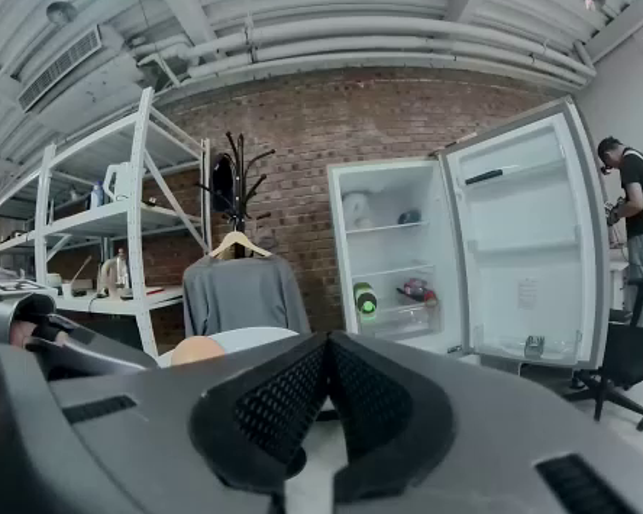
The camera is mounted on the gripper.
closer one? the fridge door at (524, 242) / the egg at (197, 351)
That's the egg.
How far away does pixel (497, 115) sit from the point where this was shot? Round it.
It's 124 centimeters away.
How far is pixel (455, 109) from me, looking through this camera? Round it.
Its depth is about 125 centimeters.
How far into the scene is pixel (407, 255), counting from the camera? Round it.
Roughly 120 centimeters.
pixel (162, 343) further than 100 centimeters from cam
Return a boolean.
True
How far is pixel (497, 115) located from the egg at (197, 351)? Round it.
The distance is about 220 centimeters.
